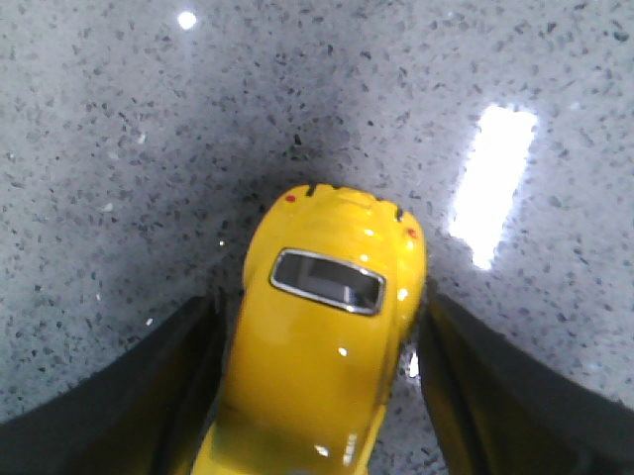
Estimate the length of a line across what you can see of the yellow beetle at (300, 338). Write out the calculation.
True span ~ 3.7 cm
Endpoints: (238, 323), (395, 362)
Apparent span = sqrt((395 - 238)**2 + (362 - 323)**2) = 162 px
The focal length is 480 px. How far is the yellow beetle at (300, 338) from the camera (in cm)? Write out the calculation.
Distance = focal length * true span / apparent span = 480 * 3.7 / 162 = 11.0 cm
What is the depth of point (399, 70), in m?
0.135
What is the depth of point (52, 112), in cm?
15.0
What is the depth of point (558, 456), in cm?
6.2
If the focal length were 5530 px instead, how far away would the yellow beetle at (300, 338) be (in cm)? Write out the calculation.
Distance = focal length * true span / apparent span = 5530 * 3.7 / 162 = 126.3 cm
